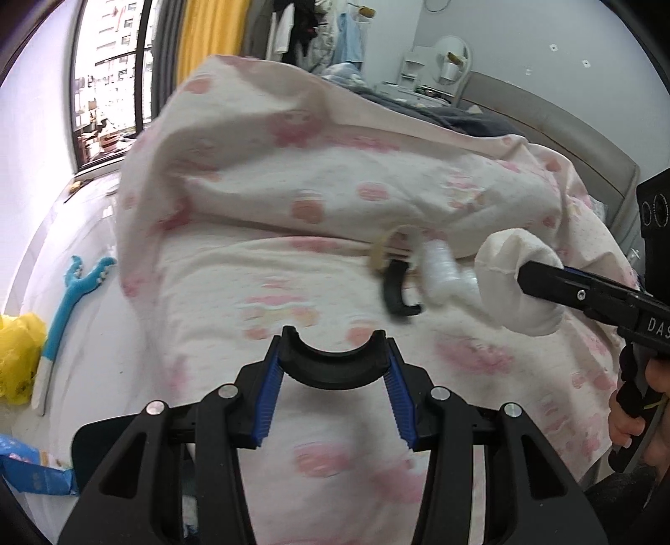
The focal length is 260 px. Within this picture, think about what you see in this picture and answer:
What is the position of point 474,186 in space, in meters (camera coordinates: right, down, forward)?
(0.157, -0.100, 0.241)

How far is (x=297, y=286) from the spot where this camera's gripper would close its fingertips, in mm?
75

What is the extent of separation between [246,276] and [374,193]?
13.7 centimetres

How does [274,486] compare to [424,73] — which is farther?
[424,73]

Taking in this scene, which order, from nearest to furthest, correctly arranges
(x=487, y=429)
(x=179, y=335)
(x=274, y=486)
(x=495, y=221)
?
(x=487, y=429) < (x=274, y=486) < (x=179, y=335) < (x=495, y=221)

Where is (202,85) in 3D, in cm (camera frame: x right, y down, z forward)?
(-12.9, -19.0, 17.6)

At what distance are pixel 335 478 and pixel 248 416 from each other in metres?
0.07

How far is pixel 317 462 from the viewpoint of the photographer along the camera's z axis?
107 mm

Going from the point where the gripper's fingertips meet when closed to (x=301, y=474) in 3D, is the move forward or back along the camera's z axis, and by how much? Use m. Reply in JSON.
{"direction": "back", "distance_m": 0.029}

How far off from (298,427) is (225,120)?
25.0cm

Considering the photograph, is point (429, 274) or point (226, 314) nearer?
point (226, 314)

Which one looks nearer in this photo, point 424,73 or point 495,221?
point 495,221

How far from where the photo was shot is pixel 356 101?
21.7 centimetres

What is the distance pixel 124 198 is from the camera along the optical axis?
0.20m

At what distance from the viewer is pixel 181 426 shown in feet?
0.20

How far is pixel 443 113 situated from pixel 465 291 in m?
0.38

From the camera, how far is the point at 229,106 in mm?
190

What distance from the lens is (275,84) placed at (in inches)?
8.29

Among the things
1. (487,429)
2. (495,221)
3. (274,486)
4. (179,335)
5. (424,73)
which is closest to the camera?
(487,429)

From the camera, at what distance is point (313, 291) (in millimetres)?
193

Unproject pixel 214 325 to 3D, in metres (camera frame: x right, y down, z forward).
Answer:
(-0.083, 0.034, 0.166)

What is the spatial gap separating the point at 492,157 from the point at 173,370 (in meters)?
0.42

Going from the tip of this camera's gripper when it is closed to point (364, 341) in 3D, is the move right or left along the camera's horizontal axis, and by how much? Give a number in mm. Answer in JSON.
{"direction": "right", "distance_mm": 21}

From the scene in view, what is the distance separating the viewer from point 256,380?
0.09 meters

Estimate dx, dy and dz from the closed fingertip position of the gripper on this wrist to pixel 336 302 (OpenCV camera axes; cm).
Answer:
(0.3, -1.6, 5.8)

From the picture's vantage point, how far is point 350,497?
3.68 inches

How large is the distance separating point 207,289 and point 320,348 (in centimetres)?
10.1
